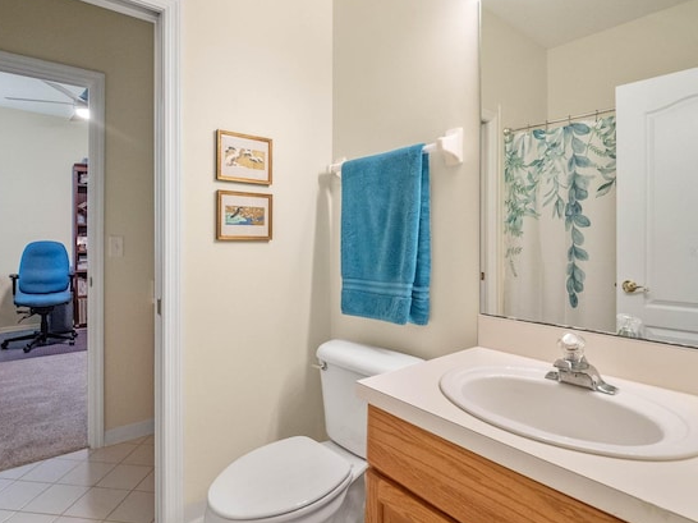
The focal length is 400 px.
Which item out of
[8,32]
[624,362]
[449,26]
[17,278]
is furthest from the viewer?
[17,278]

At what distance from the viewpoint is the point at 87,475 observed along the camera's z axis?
6.51 feet

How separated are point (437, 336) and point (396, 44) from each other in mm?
1135

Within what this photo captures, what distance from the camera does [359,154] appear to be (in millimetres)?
1752

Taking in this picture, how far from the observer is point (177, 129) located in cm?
141

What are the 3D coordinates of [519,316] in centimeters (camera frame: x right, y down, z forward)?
(52, 17, 126)

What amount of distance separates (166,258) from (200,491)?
900 mm

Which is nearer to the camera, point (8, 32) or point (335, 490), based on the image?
point (335, 490)

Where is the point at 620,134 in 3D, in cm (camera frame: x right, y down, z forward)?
(69, -32, 105)

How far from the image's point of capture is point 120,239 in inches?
91.0

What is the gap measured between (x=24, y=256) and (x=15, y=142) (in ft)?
4.82

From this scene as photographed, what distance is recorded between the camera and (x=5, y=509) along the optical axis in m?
1.68

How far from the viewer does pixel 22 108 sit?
4.41 m

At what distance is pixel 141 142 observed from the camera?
235 cm

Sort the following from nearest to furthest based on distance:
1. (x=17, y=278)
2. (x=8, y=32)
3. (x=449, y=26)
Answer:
(x=449, y=26) < (x=8, y=32) < (x=17, y=278)

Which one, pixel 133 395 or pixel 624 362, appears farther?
pixel 133 395

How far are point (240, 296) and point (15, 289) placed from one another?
4.33 m

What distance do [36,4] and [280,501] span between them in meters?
2.73

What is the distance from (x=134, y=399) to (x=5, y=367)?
1.97 m

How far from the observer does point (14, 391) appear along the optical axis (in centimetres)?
290

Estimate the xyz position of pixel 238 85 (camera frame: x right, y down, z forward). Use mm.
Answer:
(-445, -709, 1584)

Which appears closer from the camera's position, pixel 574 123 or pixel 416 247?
pixel 574 123

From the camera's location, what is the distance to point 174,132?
1.40m
